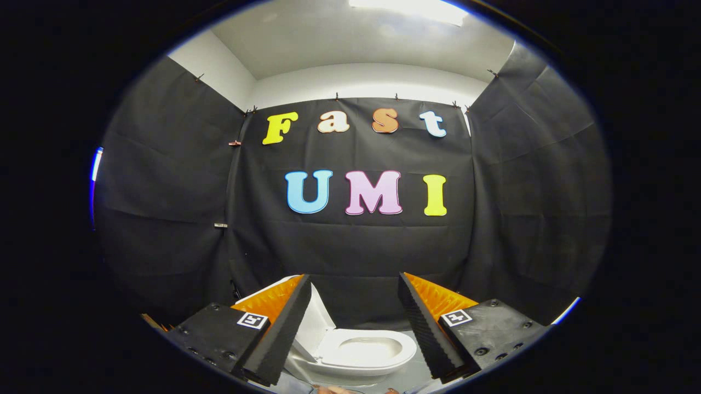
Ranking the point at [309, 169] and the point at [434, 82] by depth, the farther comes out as the point at [434, 82].
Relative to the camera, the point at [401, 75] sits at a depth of 61.4 in.
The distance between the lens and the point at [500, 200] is 34.5 in.
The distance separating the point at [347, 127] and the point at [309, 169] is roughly 19.6 in.
